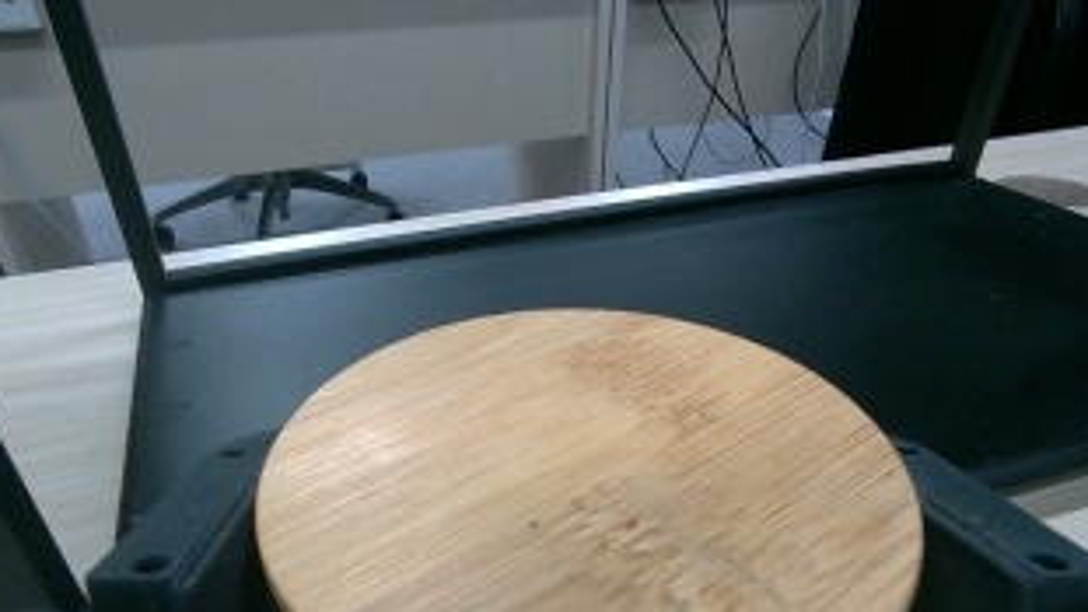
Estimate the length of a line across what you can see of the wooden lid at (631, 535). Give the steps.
Real span ≈ 5.4 cm
Edge pixels: (260, 535), (918, 535)
Span in the image = 918 − 260 = 658 px
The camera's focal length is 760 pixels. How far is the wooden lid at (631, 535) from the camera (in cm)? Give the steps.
Distance from the camera = focal length × real span ÷ span in the image = 760 × 5.4 ÷ 658 = 6.2 cm
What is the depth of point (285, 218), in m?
2.068
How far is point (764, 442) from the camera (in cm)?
7.1
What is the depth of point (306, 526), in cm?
6.4
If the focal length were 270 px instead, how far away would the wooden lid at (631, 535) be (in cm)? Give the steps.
Distance from the camera = focal length × real span ÷ span in the image = 270 × 5.4 ÷ 658 = 2.2 cm
